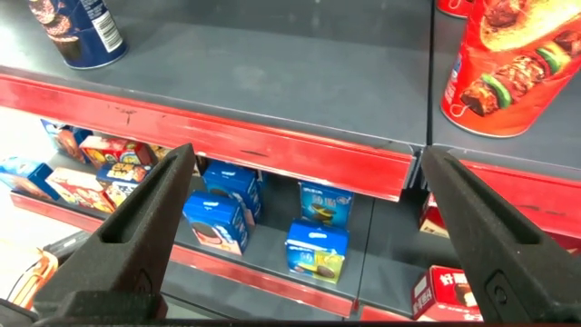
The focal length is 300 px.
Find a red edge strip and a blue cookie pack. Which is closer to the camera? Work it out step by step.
Red edge strip: pixel (279, 286), depth ≈ 60.8 cm
Blue cookie pack: pixel (318, 242), depth ≈ 49.9 cm
Depths: 49.9 < 60.8
Answer: blue cookie pack
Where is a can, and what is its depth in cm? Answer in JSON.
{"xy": [77, 22], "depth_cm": 29.1}
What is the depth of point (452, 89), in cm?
23.3
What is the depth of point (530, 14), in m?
0.168
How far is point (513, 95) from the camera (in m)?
0.201
